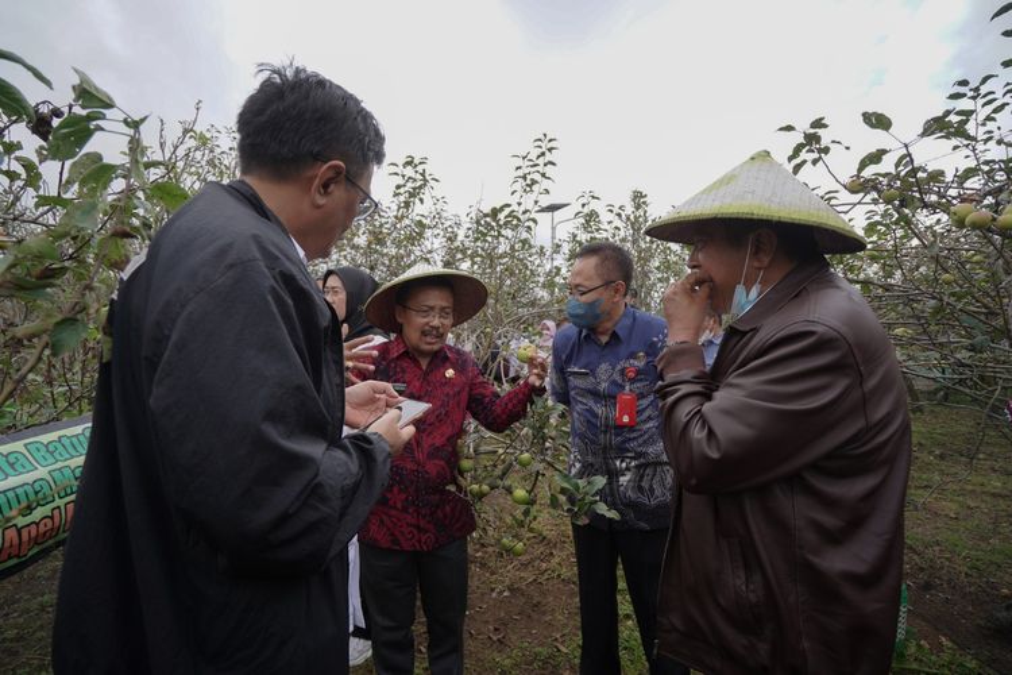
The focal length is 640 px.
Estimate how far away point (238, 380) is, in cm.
78.9
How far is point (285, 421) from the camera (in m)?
0.812
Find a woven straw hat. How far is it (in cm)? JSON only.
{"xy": [760, 204], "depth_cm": 113.4}
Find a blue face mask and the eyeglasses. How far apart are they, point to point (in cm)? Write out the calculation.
Blue face mask: pixel (744, 294), depth ≈ 118.1 cm
Eyeglasses: pixel (364, 199), depth ≈ 106.7 cm
Gap across the image ≈ 68.7 cm
Depth gap = 118.1 − 106.7 = 11.4 cm
Distance = √(gap across the image² + depth gap²) = √(68.7² + 11.4²) = 69.6 cm
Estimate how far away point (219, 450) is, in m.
0.783
